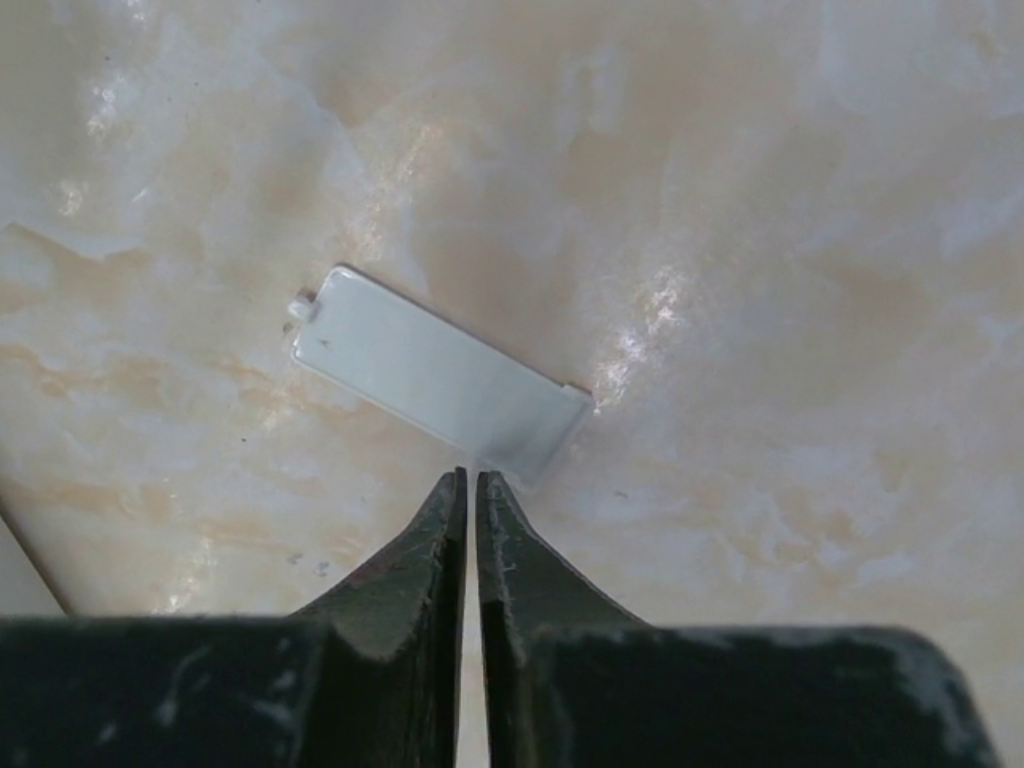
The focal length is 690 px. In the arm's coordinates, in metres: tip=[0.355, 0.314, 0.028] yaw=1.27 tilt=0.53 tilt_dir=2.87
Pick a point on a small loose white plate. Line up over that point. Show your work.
Small loose white plate: at (434, 372)
Where the gripper would land: (472, 465)
Offset right in the image ~ -0.008 m
Offset up in the image ~ 0.023 m
Image right, in the arm's axes = (cos(yaw), sin(yaw)) = (cos(1.27), sin(1.27)) = (0.296, 0.955)
Image up, in the arm's axes = (-sin(yaw), cos(yaw)) = (-0.955, 0.296)
Move = offset right * image right + offset up * image up = -0.008 * (0.296, 0.955) + 0.023 * (-0.955, 0.296) = (-0.024, -0.001) m
New position = tip + move = (0.355, 0.314) + (-0.024, -0.001) = (0.331, 0.313) m
Distance to move = sqrt((-0.024)**2 + (-0.001)**2) = 0.024 m
Lined up before the move (within 0.02 m)? 0.024 >= 0.02, so no
